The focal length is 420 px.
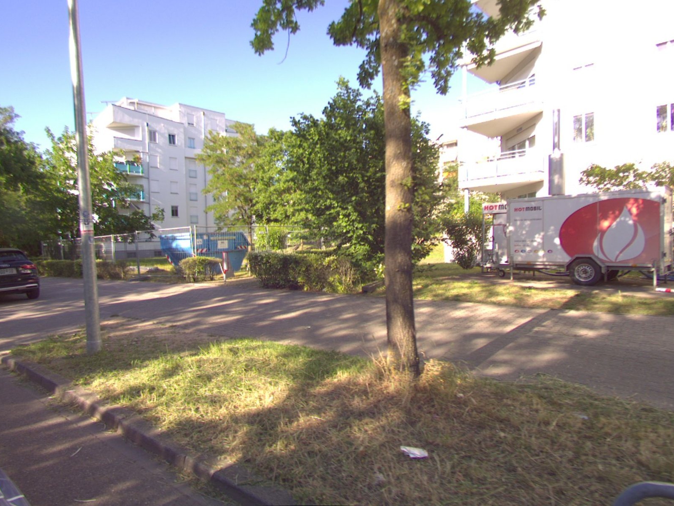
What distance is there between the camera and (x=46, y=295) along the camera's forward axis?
44.3 ft

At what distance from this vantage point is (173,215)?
50806 mm

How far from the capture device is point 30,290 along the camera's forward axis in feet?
39.3

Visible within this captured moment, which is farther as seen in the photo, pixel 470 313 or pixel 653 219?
pixel 653 219

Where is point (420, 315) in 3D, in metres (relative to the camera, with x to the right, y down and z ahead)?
(1.40, 1.02, 7.17)

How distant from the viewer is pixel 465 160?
19.6m

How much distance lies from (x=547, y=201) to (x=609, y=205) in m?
1.26

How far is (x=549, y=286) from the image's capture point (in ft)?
31.8

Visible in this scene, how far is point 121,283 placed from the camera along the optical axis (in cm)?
1670

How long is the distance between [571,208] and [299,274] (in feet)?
22.1

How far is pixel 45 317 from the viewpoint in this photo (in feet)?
30.1

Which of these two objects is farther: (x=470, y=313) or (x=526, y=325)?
(x=470, y=313)

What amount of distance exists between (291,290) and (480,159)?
40.6 ft

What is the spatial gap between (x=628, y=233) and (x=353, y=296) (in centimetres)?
609

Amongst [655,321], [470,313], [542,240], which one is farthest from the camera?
[542,240]

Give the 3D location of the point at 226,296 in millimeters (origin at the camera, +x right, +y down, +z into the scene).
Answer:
(-2881, 1092, 10735)

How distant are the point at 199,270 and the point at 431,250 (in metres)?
7.90

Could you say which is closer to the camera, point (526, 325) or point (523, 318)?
point (526, 325)

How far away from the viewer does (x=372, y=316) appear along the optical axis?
740cm

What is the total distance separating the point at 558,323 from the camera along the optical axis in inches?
245

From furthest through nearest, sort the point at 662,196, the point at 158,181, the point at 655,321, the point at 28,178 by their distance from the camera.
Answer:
the point at 158,181 → the point at 28,178 → the point at 662,196 → the point at 655,321

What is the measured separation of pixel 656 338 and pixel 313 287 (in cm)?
720

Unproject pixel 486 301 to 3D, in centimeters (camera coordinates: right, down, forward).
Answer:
(298, 94, 862)
